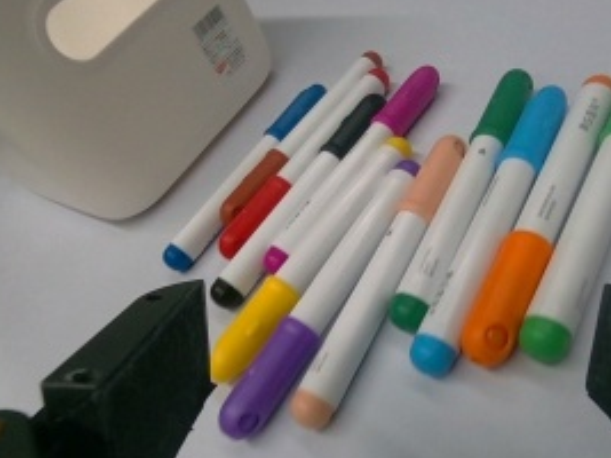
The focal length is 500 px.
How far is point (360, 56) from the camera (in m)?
0.322
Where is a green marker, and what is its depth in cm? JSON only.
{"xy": [561, 298], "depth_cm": 15.4}
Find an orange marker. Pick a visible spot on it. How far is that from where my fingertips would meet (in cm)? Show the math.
Where the fingertips would meet: at (389, 299), depth: about 11.2 cm
Orange marker: at (490, 333), depth: about 15.6 cm
Forward = object depth - fingertip depth = 15.6 - 11.2 = 4.4 cm
Right of the fingertips: about 3.5 cm
Down from the fingertips: about 1.3 cm
Total distance = sqrt(forward^2 + right^2 + down^2) = sqrt(4.4^2 + 3.5^2 + 1.3^2) = 5.8 cm
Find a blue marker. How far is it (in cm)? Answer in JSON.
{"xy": [191, 243], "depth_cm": 25.6}
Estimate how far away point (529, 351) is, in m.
0.153
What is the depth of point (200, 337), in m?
0.095
